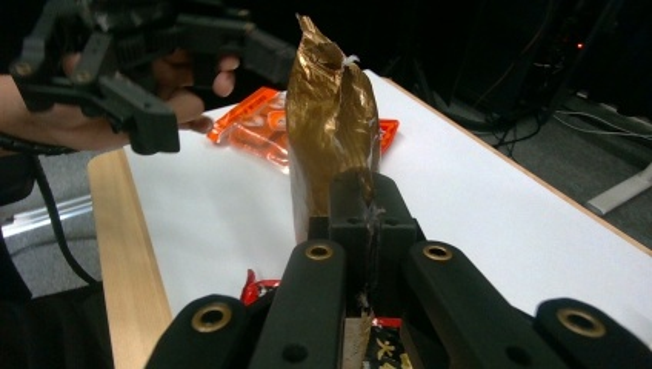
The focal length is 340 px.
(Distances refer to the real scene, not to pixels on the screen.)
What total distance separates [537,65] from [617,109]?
0.689 metres

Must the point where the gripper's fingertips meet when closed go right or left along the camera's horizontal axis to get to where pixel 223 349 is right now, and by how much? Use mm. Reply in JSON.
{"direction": "left", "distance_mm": 24}

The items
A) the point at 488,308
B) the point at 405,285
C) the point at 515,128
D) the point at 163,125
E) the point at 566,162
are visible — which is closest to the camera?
the point at 488,308

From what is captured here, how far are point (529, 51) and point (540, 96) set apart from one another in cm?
37.4

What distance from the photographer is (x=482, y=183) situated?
1.564 ft

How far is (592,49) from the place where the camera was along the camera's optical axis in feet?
4.305

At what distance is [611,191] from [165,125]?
173.2 centimetres

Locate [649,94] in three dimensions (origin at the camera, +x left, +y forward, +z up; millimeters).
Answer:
(-1637, 1680, 452)

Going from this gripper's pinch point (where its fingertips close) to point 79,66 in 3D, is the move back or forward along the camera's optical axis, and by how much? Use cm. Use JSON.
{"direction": "forward", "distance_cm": 4.1}

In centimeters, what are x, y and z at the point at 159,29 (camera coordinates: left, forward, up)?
(10.1, 20.2, 9.4)

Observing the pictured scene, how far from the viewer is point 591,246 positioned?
400 millimetres

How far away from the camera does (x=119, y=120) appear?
0.487ft

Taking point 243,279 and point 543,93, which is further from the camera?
point 543,93

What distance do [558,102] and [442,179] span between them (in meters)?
1.453

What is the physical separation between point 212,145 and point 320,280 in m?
0.499

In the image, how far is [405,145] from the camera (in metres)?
0.537

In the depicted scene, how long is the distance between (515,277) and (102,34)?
0.422 meters

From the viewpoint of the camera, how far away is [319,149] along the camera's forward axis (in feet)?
0.367

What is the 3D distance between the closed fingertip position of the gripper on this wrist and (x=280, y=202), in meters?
0.335

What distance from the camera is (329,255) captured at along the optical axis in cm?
7.0

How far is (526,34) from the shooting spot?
4.293ft

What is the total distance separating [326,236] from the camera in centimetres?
8.7

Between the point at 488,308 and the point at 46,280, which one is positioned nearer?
the point at 488,308

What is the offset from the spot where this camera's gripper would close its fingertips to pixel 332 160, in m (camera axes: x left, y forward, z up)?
(0.006, -0.002, 0.014)

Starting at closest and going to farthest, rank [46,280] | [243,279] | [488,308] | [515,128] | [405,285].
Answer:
[488,308], [405,285], [243,279], [46,280], [515,128]

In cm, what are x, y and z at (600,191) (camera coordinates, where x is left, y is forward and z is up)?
(-116.4, 140.2, -3.1)

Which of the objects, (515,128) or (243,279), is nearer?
(243,279)
